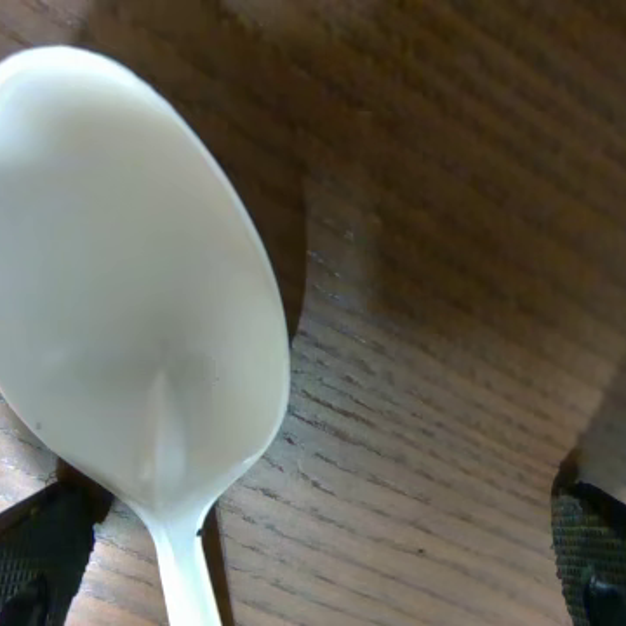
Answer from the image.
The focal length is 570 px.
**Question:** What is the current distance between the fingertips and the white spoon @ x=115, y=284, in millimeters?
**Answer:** About 51 millimeters.

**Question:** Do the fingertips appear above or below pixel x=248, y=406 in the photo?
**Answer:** Below.

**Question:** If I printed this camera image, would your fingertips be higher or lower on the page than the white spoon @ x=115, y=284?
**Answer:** Lower.

